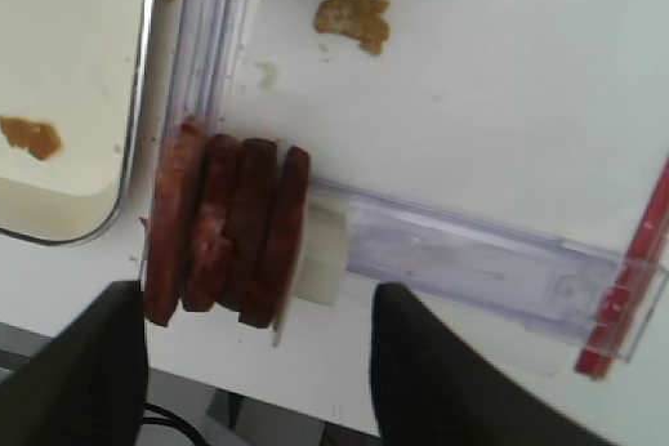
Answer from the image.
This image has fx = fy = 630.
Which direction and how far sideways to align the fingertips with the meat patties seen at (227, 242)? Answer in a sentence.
I need to move sideways to line up with the meat patties seen at (227, 242), and the move is 9 millimeters left.
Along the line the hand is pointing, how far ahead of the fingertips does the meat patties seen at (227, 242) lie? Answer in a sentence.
The remaining forward travel before the fingers are even with the meat patties seen at (227, 242) is 65 millimeters.
